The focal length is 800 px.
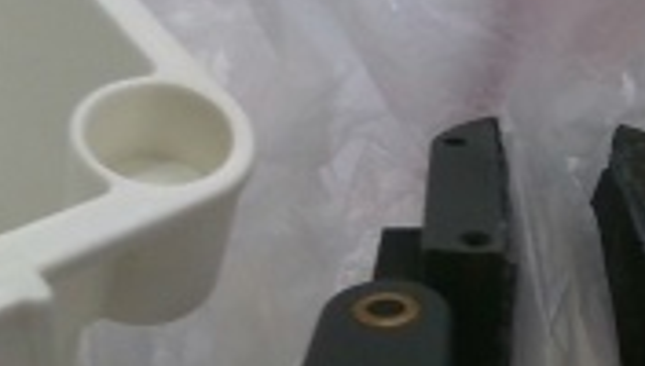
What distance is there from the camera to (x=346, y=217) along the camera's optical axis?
6.29 inches

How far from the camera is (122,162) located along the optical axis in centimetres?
9.3

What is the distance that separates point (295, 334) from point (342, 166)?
0.04 meters

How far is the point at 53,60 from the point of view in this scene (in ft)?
0.39

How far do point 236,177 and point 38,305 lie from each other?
24 millimetres

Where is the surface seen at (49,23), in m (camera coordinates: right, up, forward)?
(-0.036, 0.022, 0.115)

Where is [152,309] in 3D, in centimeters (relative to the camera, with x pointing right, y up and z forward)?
(-2.0, -1.5, 10.0)

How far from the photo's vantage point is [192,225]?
89 mm

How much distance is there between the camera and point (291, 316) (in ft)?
0.52

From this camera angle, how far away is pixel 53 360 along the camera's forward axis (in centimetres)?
8.0

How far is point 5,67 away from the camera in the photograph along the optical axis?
5.18 inches

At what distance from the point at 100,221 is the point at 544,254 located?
55 millimetres

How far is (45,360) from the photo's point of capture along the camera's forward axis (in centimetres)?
7.9

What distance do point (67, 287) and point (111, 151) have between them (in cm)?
1.7

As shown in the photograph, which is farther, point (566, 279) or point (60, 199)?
point (60, 199)

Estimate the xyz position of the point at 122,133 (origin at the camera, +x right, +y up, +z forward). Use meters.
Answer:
(-0.022, 0.006, 0.094)

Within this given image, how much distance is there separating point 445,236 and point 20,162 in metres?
0.09

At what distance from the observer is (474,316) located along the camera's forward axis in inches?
3.11

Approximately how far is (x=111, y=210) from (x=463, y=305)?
0.04 meters
